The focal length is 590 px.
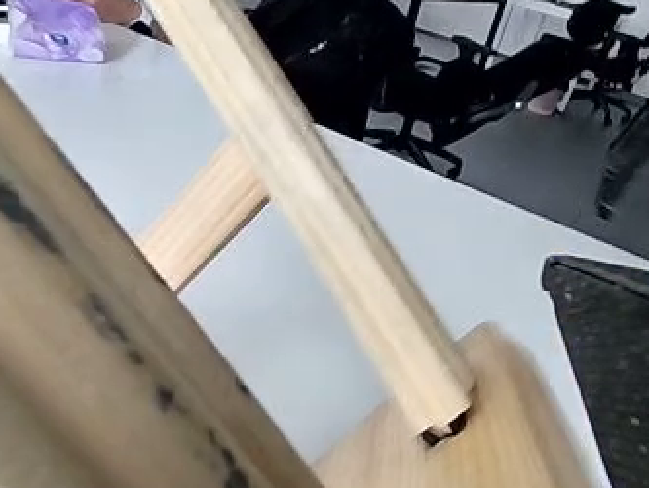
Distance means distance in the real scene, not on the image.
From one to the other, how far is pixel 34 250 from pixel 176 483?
0.026m

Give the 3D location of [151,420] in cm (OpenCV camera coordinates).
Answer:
(-1.6, 1.7, 5.5)

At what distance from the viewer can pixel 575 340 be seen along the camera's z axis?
0.306 feet

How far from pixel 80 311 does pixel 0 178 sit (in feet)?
0.049

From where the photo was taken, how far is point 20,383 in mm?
50

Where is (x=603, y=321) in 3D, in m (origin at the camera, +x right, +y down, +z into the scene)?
(0.038, 0.011, 0.084)

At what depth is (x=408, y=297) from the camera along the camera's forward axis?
17.1 centimetres

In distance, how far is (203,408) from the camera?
61 millimetres

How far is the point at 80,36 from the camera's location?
764 millimetres

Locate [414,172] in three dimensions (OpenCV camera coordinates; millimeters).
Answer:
(106, -85, 711)

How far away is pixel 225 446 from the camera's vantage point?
0.197 feet

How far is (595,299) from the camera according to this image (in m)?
0.086

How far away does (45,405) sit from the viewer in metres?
0.050

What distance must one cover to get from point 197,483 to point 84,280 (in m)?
0.022

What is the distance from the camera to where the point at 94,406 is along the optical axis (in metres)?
0.052
